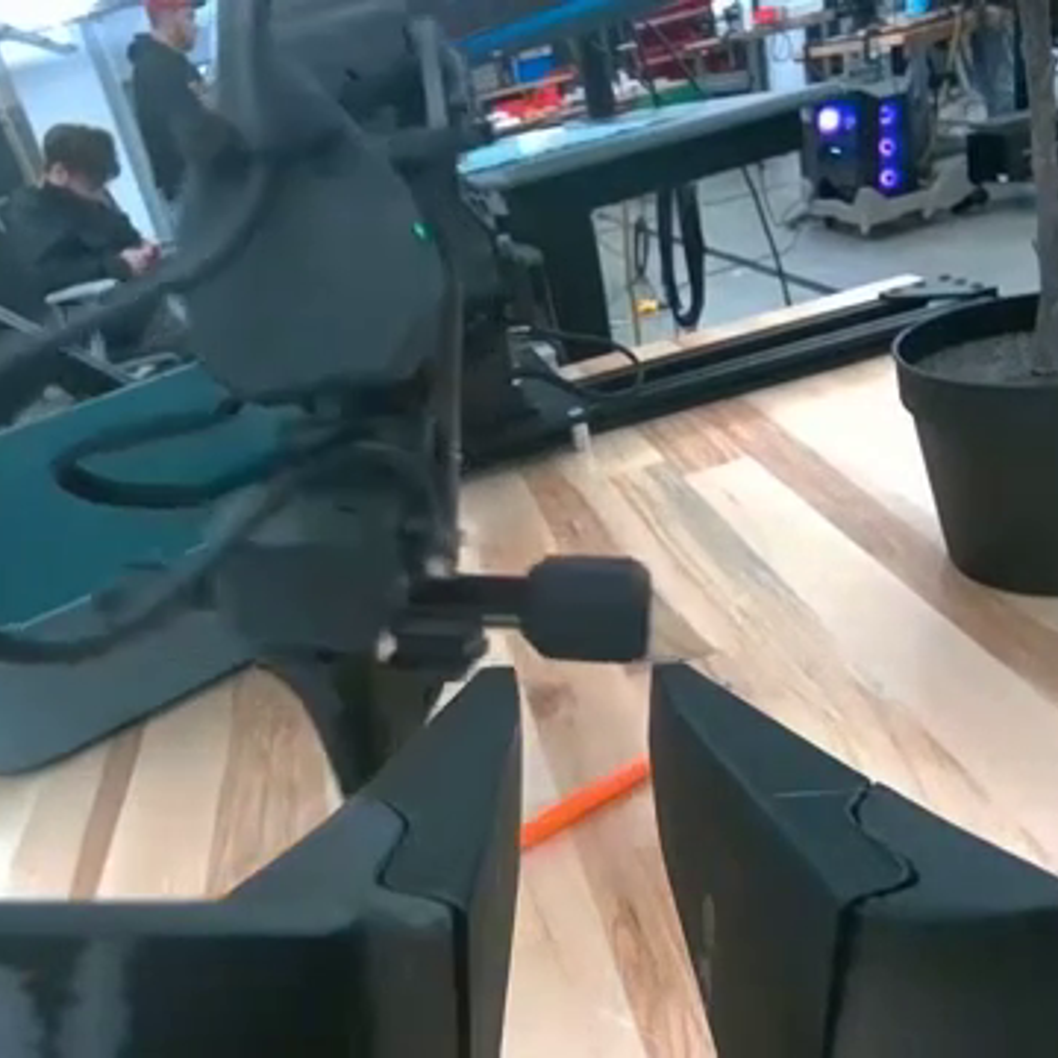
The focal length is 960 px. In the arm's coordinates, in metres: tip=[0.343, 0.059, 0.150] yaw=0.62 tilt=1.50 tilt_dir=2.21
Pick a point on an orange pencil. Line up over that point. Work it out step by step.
Orange pencil: pixel (612, 789)
Where the gripper would land: below the picture
Offset right in the picture ≈ 0.001 m
Offset up in the picture ≈ 0.185 m
Picture right, in the arm's axes = (cos(yaw), sin(yaw)) = (cos(0.62), sin(0.62)) = (0.814, 0.581)
Picture up, in the arm's axes = (-sin(yaw), cos(yaw)) = (-0.581, 0.814)
Move = offset right · picture right + offset up · picture up = 0.001 · (0.814, 0.581) + 0.185 · (-0.581, 0.814) = (-0.107, 0.151) m
Target = tip + move = (0.343, 0.059) + (-0.107, 0.151) = (0.236, 0.210) m
Distance to move = √((-0.107)² + 0.151²) = 0.185 m
Lined up already (within 0.02 m)? 0.185 ≥ 0.02, so no
